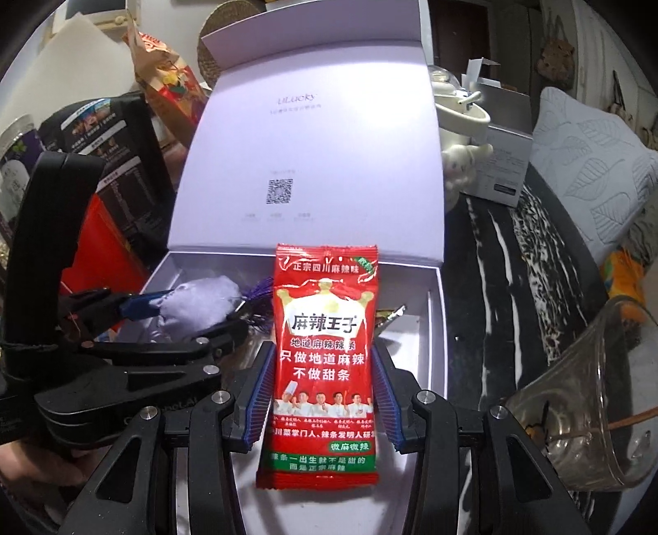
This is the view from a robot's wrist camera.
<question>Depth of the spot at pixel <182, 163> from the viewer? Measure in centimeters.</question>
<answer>25.6 centimeters</answer>
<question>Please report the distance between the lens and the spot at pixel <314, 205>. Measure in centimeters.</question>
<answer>16.3 centimeters</answer>
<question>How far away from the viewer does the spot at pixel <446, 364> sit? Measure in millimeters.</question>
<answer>108 millimeters</answer>
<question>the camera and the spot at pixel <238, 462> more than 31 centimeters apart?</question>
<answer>no</answer>
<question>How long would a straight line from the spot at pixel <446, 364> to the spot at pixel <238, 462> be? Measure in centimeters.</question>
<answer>14.2 centimeters</answer>
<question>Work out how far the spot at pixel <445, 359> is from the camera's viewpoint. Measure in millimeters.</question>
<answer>109 millimeters</answer>
